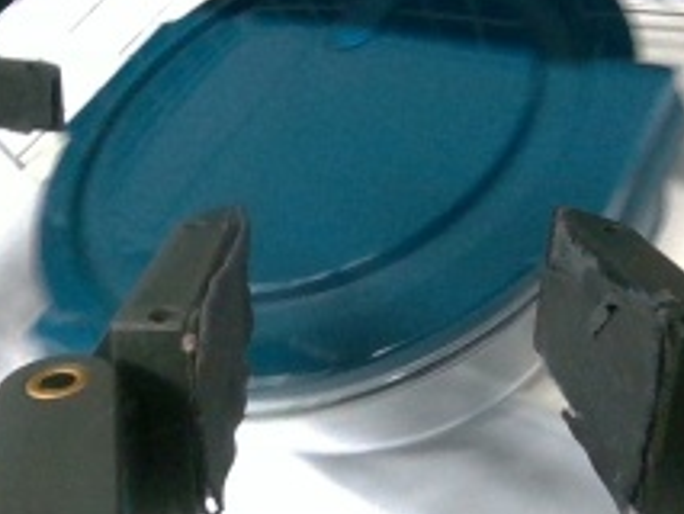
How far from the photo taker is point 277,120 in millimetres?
191

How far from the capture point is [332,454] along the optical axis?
198mm

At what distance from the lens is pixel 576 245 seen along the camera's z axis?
0.295 ft

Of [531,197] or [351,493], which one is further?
[351,493]

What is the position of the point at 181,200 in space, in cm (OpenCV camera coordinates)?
(-4.4, -1.5, 18.7)

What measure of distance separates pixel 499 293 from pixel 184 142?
0.368ft

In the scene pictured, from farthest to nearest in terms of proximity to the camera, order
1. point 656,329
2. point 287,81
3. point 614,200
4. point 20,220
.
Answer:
1. point 20,220
2. point 287,81
3. point 614,200
4. point 656,329

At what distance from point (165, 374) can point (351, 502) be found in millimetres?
132

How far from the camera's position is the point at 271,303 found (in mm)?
155

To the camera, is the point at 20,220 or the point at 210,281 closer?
the point at 210,281

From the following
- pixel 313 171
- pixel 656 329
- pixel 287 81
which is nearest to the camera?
pixel 656 329

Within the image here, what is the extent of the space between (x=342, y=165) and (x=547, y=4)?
0.069m

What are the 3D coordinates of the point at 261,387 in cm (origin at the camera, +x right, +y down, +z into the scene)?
(-1.6, 2.5, 13.8)

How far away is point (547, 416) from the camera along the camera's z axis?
0.186m

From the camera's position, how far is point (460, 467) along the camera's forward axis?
0.612 ft

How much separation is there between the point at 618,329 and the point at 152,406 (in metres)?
0.052

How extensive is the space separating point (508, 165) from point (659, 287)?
0.083 m

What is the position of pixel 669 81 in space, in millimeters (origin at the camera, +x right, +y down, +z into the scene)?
(72, -39, 154)

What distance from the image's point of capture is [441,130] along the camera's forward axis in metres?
0.169

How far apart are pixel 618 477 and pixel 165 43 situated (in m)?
0.194

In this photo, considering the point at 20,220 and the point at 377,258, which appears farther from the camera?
the point at 20,220

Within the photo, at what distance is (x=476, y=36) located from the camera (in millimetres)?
184

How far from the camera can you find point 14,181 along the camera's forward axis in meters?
0.350
